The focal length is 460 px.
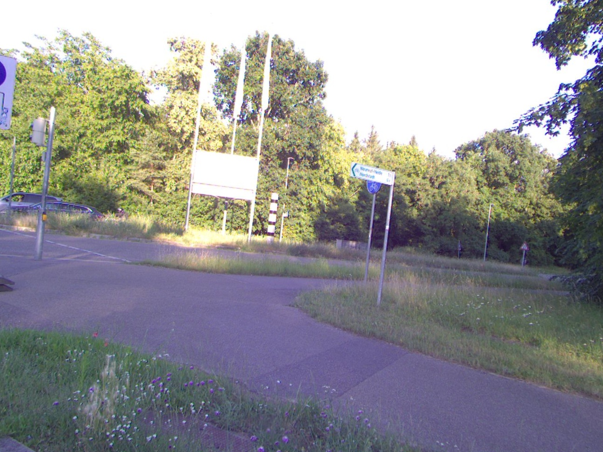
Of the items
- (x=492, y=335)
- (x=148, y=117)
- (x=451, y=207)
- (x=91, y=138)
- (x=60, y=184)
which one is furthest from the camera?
(x=451, y=207)

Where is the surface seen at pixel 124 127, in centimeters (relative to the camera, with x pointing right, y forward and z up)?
(-1901, 5002, 1018)

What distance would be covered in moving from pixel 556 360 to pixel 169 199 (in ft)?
140

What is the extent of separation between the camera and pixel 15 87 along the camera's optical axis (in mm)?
6288

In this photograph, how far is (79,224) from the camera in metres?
19.3

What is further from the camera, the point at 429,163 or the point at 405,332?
the point at 429,163

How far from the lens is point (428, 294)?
936 cm

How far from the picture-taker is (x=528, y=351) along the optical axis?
253 inches

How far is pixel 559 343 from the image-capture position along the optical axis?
730 cm

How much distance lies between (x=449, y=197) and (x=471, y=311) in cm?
5777

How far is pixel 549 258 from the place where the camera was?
7770 centimetres

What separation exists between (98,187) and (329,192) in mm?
24806

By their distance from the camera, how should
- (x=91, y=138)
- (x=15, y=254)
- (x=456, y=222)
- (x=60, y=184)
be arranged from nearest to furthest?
(x=15, y=254) → (x=60, y=184) → (x=91, y=138) → (x=456, y=222)

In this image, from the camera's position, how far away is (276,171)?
158 feet

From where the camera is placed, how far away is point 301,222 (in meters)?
49.1

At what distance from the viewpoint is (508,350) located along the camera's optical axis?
19.9 feet

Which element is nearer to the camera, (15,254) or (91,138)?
(15,254)

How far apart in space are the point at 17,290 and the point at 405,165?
71.5 meters

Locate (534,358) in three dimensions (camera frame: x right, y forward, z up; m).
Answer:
(3.10, 6.04, -1.70)

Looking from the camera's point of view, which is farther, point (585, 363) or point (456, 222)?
point (456, 222)

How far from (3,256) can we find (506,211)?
71.5 m

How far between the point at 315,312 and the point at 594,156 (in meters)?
6.18

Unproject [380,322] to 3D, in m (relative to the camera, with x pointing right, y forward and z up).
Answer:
(1.27, 7.33, -1.49)
